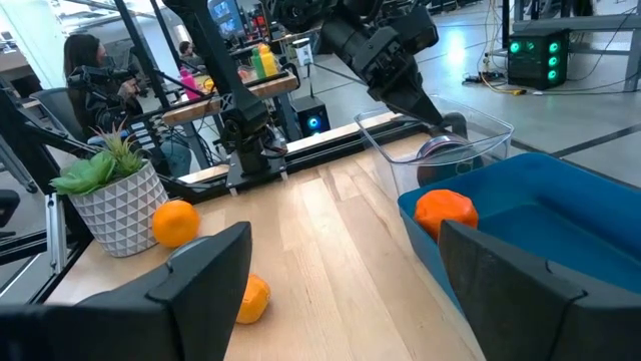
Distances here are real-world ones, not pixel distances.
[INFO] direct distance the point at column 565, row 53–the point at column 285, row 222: 341.8 cm
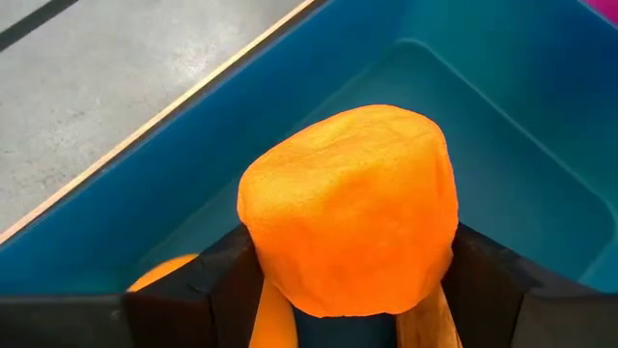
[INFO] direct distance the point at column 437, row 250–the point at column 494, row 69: 14.2 cm
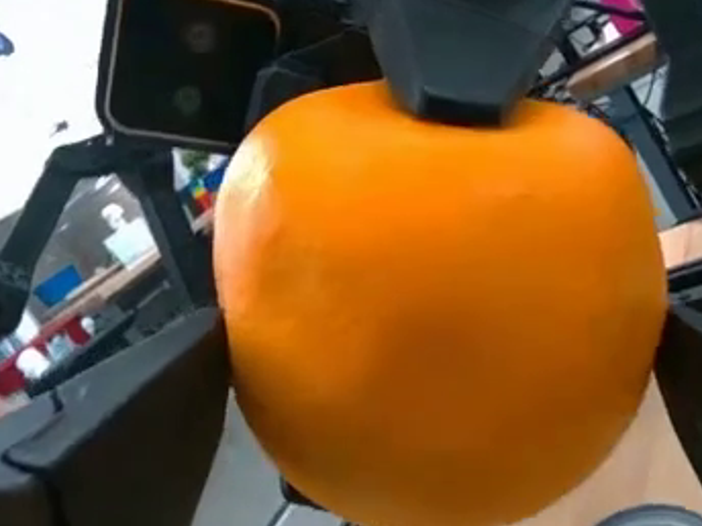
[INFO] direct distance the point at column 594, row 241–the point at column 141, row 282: 402.0 cm
